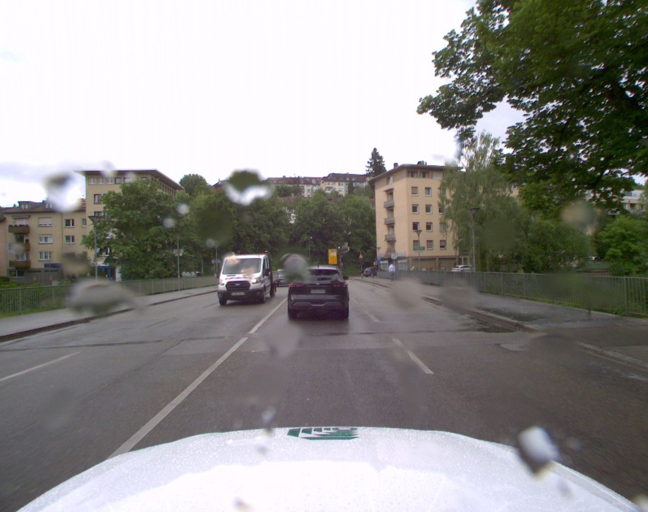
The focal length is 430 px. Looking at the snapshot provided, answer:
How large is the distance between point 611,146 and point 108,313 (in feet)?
57.4

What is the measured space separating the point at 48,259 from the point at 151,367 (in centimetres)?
7751

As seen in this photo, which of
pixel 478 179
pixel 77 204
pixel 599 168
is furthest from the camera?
pixel 77 204

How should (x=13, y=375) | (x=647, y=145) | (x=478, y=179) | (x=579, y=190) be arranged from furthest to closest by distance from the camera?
(x=478, y=179), (x=579, y=190), (x=647, y=145), (x=13, y=375)

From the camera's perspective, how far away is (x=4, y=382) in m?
3.15

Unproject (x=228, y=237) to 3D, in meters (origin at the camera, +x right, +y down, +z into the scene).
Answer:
(-14.62, -2.79, 64.94)

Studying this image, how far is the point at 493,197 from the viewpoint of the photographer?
54.8 m

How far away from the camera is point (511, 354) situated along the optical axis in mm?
7244

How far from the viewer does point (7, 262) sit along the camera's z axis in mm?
70997

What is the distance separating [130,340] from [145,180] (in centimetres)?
5337

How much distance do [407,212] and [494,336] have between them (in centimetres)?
6127

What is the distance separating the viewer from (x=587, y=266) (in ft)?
230

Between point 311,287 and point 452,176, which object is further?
point 452,176

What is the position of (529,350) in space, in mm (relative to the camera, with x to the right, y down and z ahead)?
(3595, 1648, 7568)

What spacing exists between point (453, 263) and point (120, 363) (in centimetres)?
6902

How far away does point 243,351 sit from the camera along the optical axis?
7.80 metres

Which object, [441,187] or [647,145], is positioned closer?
[647,145]

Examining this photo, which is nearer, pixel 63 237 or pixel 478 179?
pixel 478 179

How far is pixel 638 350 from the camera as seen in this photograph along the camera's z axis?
7.15m

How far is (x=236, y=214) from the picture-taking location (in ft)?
218

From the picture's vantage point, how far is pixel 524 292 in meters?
16.8

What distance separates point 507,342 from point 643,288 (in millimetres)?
4850

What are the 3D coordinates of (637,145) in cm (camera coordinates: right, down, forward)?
(818, -284, 1143)
